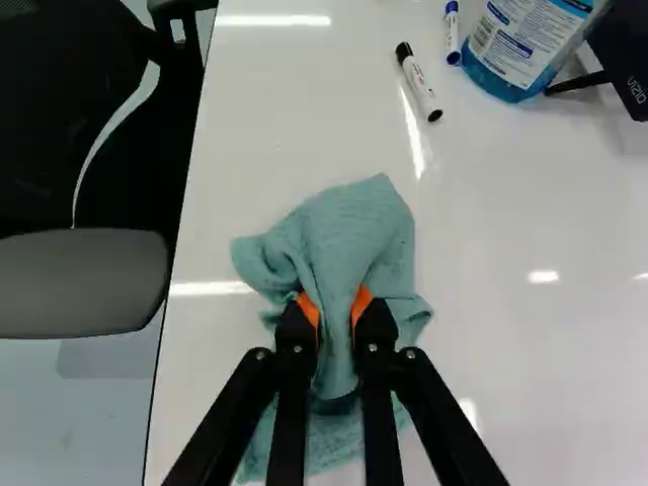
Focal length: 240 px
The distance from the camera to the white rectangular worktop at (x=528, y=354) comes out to 7.8 inches.
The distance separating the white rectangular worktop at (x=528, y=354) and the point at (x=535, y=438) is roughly 2.4 inches.
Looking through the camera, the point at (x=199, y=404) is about 7.1 inches away.
